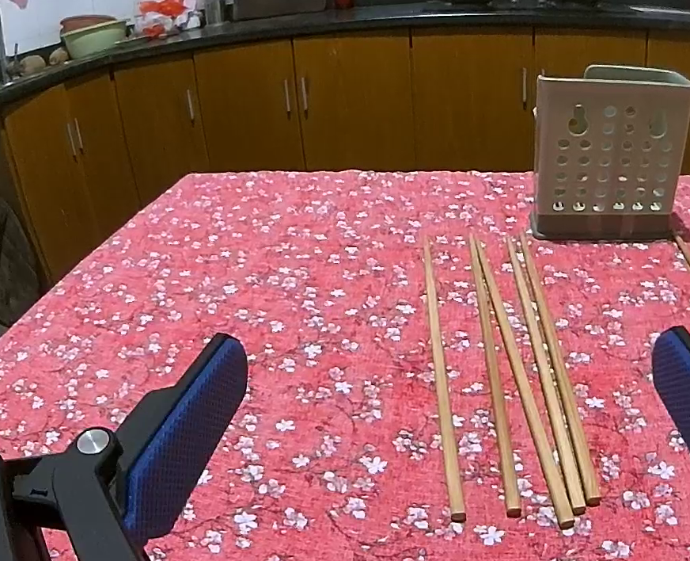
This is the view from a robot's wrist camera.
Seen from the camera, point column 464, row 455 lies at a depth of 23.9 centimeters.
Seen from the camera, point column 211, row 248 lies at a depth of 46.1 centimeters.
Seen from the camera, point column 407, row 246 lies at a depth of 42.5 centimeters.
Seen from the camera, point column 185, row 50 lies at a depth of 151.5 centimeters.
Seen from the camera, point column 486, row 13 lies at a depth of 126.7 centimeters.
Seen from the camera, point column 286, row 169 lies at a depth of 167.6 centimeters.
